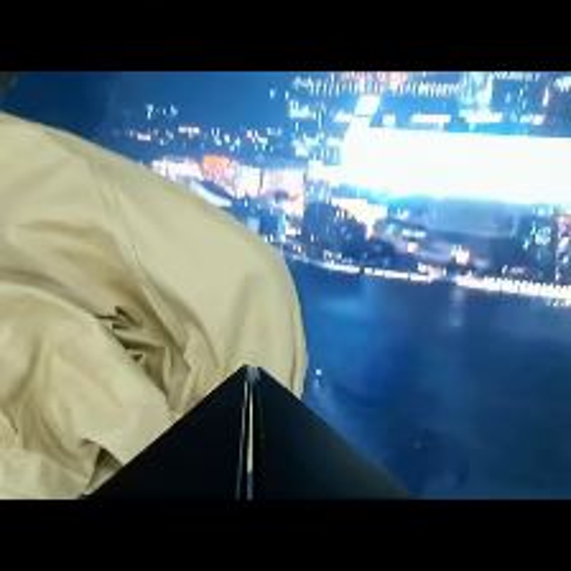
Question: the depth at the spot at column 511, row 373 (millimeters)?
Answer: 409

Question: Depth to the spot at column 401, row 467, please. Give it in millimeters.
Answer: 418

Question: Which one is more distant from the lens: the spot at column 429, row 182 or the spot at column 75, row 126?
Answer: spot at column 75, row 126

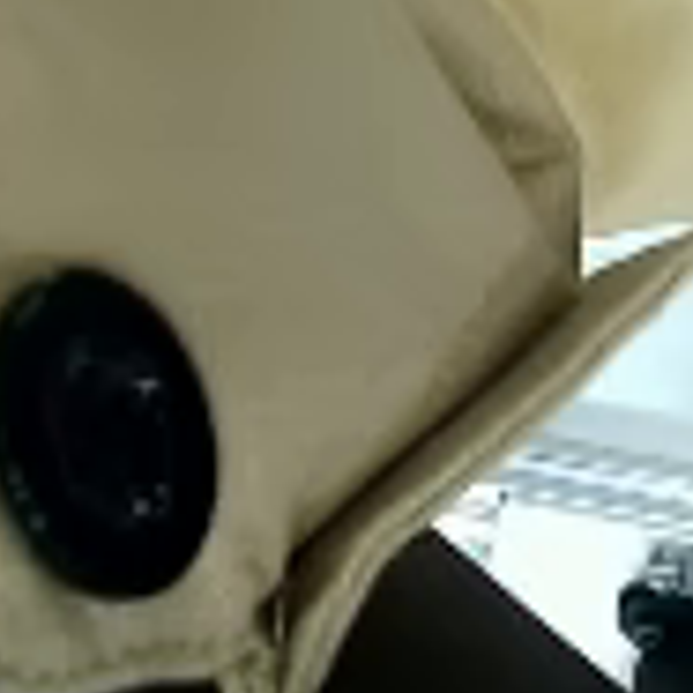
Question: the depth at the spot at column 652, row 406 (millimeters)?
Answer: 407

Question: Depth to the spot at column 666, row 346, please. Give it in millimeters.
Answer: 396

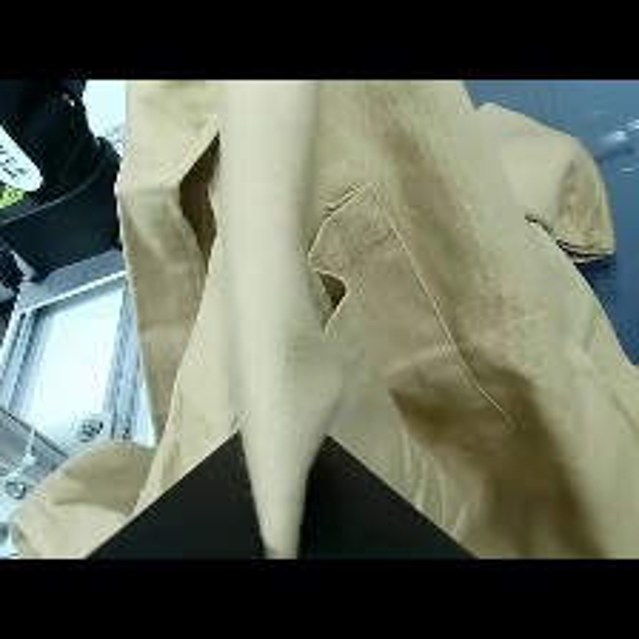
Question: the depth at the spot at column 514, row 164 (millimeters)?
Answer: 499

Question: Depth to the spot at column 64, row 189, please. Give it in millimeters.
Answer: 643

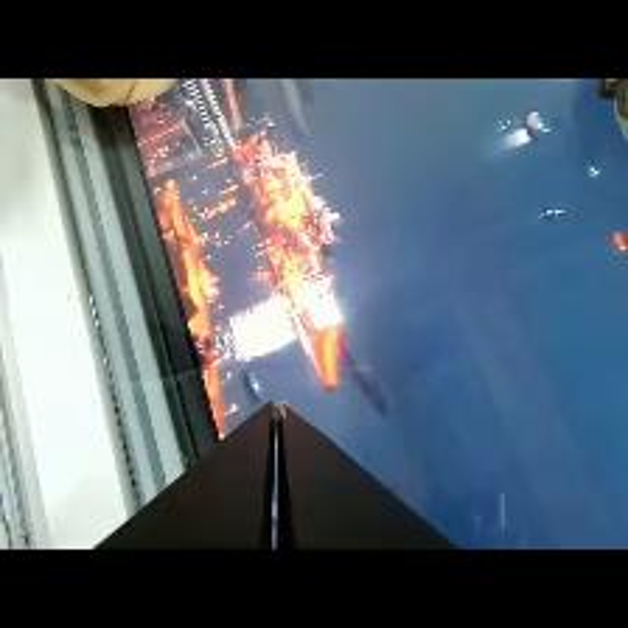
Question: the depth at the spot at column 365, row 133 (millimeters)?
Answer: 473

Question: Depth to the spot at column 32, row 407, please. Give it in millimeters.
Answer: 501

